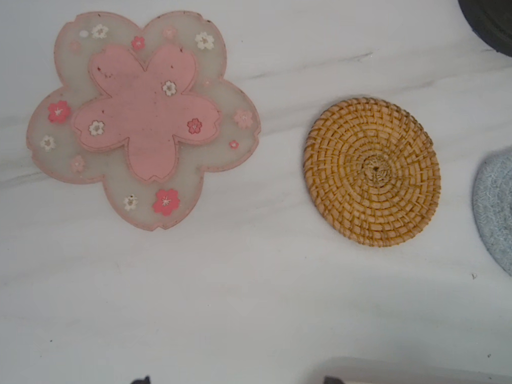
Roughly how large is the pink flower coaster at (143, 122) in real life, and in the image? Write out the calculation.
Physical size ≈ 14.7 cm
Edge pixels: (54, 54), (240, 163)
Size in pixels = √((240 - 54)² + (163 - 54)²) = 216 px
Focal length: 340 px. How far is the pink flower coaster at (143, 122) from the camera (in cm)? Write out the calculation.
Distance = focal length × physical size / size in pixels = 340 × 14.7 / 216 = 23.1 cm
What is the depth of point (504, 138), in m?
0.282
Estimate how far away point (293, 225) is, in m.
0.239
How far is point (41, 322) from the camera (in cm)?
20.4
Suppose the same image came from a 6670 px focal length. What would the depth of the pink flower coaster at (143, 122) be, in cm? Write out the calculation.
Distance = focal length × physical size / size in pixels = 6670 × 14.7 / 216 = 453.9 cm
